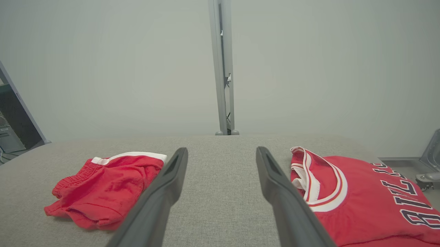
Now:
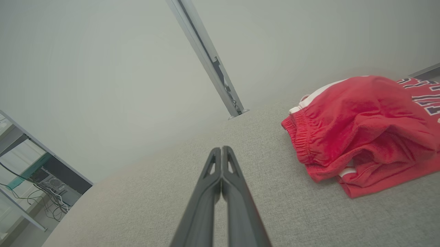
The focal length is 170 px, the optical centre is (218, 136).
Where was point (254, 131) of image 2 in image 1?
[246, 158]
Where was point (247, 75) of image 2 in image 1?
[249, 103]
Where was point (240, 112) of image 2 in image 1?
[229, 131]
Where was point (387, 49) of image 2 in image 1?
[366, 131]
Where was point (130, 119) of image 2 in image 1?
[119, 92]
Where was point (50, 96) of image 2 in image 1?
[45, 32]
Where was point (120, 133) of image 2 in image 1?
[102, 101]
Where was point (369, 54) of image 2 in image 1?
[351, 129]
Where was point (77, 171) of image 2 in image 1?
[34, 120]
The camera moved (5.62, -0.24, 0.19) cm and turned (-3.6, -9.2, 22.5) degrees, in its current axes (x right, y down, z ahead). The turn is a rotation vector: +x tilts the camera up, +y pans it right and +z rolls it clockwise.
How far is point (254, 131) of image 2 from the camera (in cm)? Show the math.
In image 1: (246, 158)
Lens distortion: small
With the camera's turn undone = (246, 158) rotated by (3.6, 9.2, -22.5) degrees = (279, 130)
Disparity in x = 279 - 254 = 25 px
Pixels from centre = 279 - 218 = 61 px
Depth = (focal length × move right - pixels from centre × move ahead) / disparity = (170 × 5.62 - 61 × 0.19) / 25 = (955.4 - 11.59) / 25 = 943.81 / 25 = 37.8 cm
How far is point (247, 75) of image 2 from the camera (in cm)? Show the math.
In image 1: (249, 103)
Lens distortion: small
With the camera's turn undone = (249, 103) rotated by (3.6, 9.2, -22.5) degrees = (260, 75)
Disparity in x = 260 - 247 = 13 px
Pixels from centre = 260 - 218 = 42 px
Depth = (focal length × move right - pixels from centre × move ahead) / disparity = (170 × 5.62 - 42 × 0.19) / 13 = (955.4 - 7.98) / 13 = 947.42 / 13 = 72.9 cm
